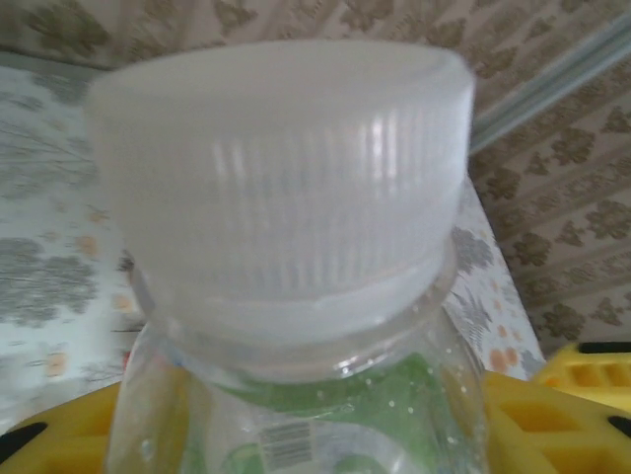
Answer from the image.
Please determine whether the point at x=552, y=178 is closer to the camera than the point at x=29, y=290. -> No
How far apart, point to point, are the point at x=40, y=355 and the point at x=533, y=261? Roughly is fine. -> Roughly 76 cm
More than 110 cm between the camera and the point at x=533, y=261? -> No
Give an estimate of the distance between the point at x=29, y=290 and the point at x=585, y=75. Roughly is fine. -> Roughly 82 cm
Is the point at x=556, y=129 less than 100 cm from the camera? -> Yes
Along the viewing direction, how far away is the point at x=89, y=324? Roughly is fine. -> Roughly 30 cm
